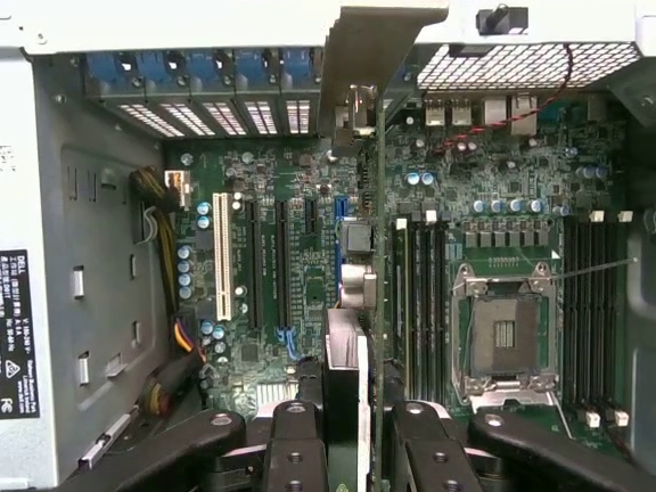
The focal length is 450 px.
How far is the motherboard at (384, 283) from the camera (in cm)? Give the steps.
Actual span ≈ 31.6 cm
Edges: (179, 291), (623, 274)
Span in the image = √((623 - 179)² + (291 - 274)²) = 444 px
Distance = focal length × actual span / span in the image = 450 × 31.6 / 444 = 32.0 cm
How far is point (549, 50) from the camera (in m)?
0.212
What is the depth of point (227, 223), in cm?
29.9
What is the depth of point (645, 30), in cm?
17.9
